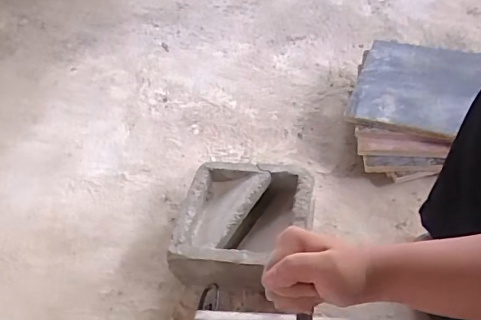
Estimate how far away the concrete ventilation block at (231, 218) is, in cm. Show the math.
Edge pixels: (174, 226), (312, 226)
Actual size ~ 22.6 cm
Size in pixels = 312 - 174 = 138 px
Focal length ~ 470 px
Distance = focal length * actual size / size in pixels = 470 * 22.6 / 138 = 77.0 cm
